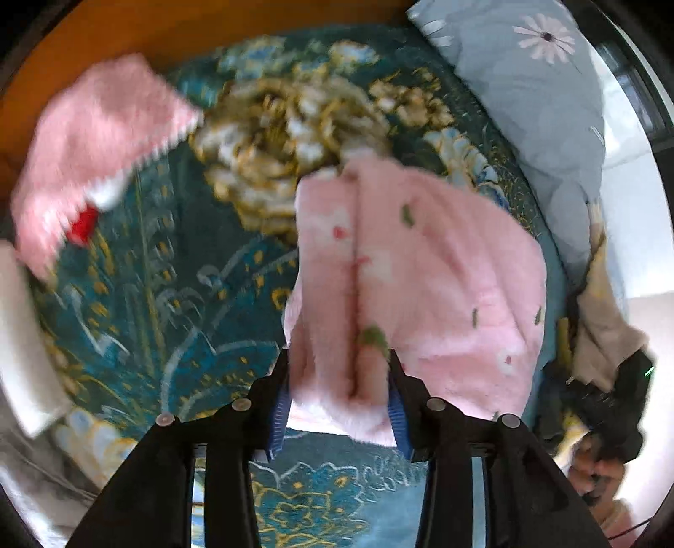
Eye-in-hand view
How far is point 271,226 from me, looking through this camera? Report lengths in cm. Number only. 21.6
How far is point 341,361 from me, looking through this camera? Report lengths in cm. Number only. 11.6
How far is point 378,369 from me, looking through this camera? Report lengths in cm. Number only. 11.1
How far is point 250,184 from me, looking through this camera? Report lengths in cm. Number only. 21.3
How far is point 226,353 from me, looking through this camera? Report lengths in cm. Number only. 18.9
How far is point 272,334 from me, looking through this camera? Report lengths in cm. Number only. 20.5
